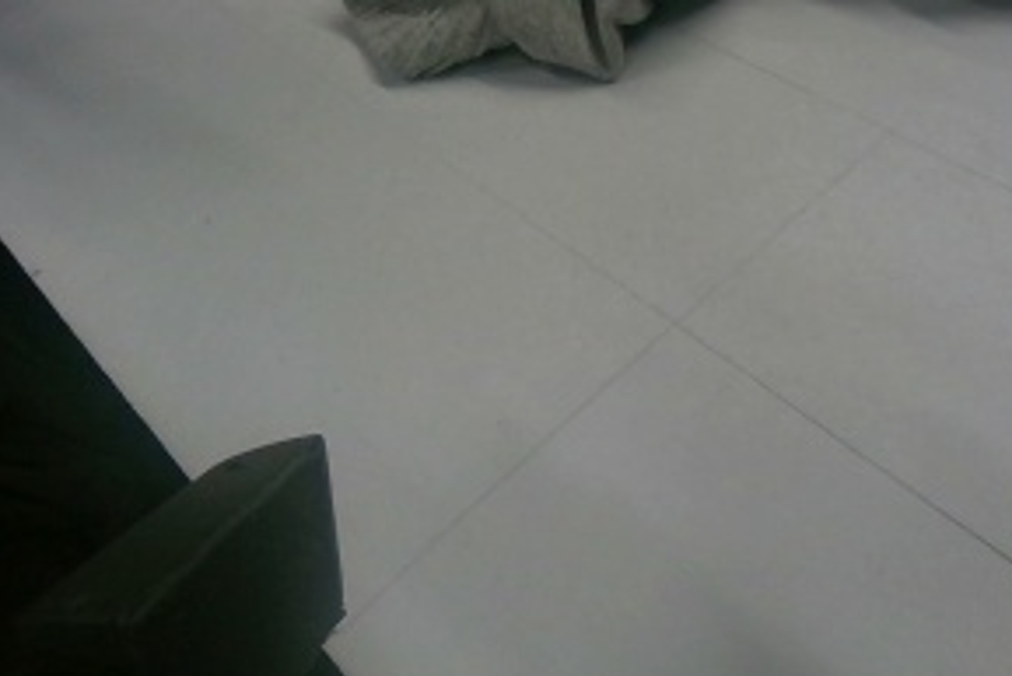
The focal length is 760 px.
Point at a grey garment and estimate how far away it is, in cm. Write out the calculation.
Position in the image: (425, 36)
Edge pixels: (362, 40), (621, 40)
Apparent span = 621 - 362 = 259 px
Actual span ≈ 8.8 cm
Distance from the camera = focal length · actual span / apparent span = 760 · 8.8 / 259 = 25.8 cm
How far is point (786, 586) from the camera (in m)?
0.156
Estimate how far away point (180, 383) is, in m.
0.197
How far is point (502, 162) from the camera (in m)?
0.228
